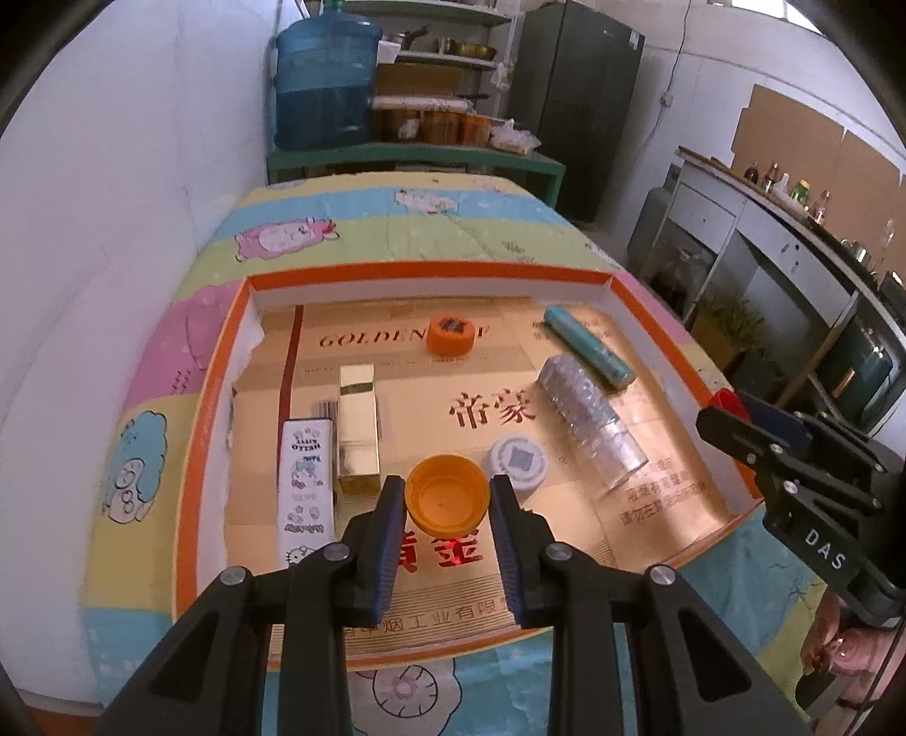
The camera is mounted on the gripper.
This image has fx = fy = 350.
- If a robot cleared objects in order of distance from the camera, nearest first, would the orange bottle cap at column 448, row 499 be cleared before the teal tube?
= yes
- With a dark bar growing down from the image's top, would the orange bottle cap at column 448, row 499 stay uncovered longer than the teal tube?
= yes
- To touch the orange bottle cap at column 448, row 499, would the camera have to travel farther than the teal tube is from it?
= no
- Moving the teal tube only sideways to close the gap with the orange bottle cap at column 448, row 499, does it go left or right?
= left
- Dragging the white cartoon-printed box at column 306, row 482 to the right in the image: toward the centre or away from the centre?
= toward the centre
